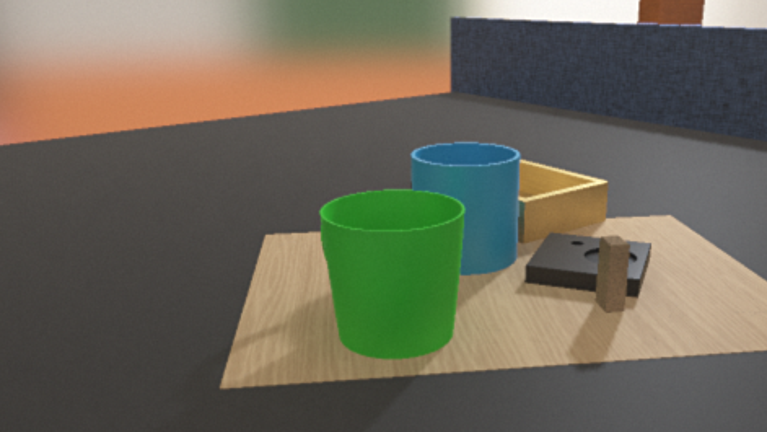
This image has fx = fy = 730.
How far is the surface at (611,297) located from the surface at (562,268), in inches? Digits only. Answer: 2.2
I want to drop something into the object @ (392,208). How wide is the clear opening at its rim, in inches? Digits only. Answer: 3.5
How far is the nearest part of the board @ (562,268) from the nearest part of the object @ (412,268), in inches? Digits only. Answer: 3.4
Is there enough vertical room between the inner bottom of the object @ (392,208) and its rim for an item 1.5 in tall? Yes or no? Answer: Yes.
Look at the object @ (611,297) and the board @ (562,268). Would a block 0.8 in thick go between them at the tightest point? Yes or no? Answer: No.
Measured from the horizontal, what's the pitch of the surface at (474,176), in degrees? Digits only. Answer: 90
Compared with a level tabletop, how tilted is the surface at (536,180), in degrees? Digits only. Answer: 90
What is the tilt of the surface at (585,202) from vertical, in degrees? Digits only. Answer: 0
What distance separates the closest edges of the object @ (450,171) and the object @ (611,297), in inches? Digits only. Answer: 3.6
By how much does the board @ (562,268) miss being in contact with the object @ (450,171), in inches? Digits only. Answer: 0.8
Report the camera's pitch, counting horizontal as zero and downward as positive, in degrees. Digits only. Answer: 17
